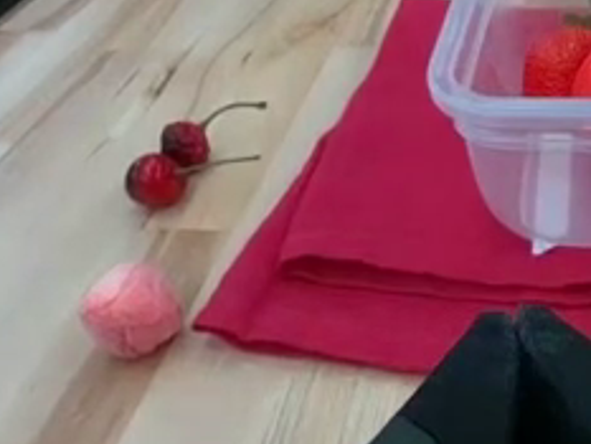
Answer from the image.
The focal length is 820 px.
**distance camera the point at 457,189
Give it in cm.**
31.9 centimeters.

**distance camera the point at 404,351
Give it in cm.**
26.3 centimeters.

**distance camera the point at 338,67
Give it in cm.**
43.0 centimeters.

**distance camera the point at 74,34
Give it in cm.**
51.9 centimeters.

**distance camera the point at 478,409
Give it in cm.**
7.4 centimeters.

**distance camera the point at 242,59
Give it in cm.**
45.4 centimeters.

